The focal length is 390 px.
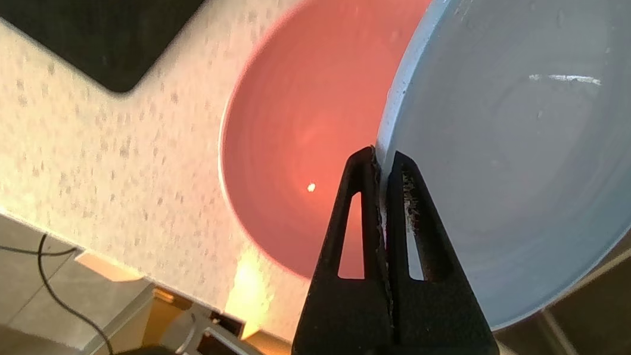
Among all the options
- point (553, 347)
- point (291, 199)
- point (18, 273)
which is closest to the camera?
point (291, 199)

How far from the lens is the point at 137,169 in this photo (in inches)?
8.76

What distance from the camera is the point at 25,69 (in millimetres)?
187

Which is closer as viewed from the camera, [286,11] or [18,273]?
[286,11]

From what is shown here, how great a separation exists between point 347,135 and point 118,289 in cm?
139.2

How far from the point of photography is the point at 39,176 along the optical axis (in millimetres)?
217

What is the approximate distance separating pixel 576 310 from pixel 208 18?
782 mm

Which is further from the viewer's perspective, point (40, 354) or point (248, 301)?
point (40, 354)

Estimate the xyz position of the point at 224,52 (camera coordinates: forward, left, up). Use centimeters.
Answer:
(19.5, 4.5, 6.3)

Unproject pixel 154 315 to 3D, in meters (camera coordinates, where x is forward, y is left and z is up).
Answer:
(1.220, 0.496, -0.427)

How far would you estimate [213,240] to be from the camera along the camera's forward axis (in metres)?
0.26

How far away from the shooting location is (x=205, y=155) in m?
0.22

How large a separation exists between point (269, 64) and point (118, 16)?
0.227 ft

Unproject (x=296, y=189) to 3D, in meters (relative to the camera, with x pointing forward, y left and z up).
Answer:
(0.243, 0.012, -0.007)

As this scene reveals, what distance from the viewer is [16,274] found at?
1.26m

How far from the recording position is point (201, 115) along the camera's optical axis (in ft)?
0.69

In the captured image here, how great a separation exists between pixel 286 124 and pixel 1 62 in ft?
0.44

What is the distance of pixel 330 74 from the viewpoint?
21.4 centimetres

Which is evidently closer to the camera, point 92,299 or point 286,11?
point 286,11

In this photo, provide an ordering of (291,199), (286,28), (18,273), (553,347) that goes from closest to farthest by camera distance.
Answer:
(286,28)
(291,199)
(553,347)
(18,273)

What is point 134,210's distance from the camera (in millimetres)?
237

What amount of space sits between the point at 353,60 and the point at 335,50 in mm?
12

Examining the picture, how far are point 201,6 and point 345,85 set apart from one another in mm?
84
